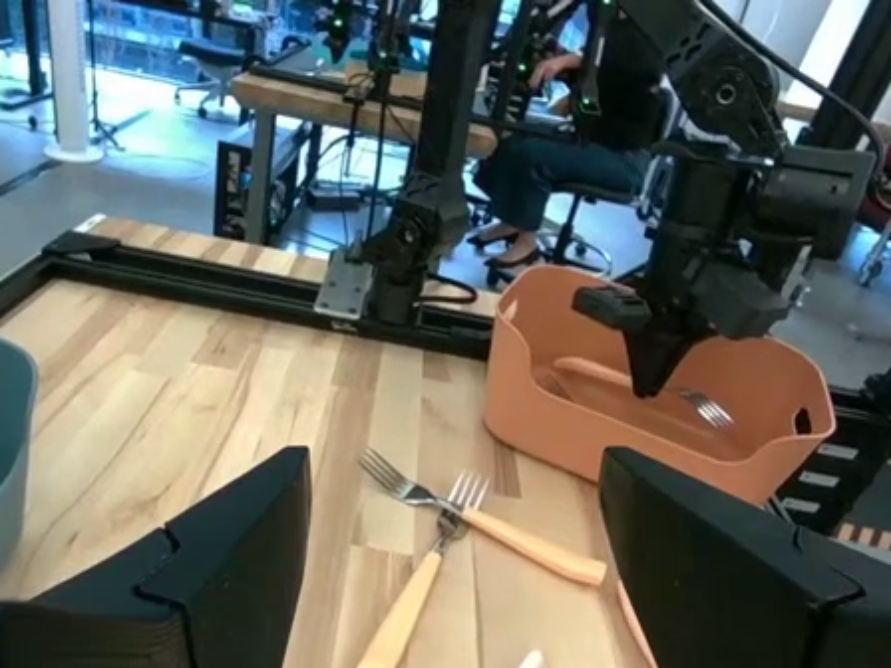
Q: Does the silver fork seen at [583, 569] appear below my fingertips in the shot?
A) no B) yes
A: B) yes
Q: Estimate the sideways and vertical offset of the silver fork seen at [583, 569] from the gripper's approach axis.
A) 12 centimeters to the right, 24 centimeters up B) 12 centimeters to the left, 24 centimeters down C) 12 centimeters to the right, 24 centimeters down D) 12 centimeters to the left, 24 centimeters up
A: C) 12 centimeters to the right, 24 centimeters down
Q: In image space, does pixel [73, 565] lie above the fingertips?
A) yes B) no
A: B) no
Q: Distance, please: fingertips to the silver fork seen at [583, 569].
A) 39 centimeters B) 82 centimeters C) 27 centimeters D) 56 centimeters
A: A) 39 centimeters
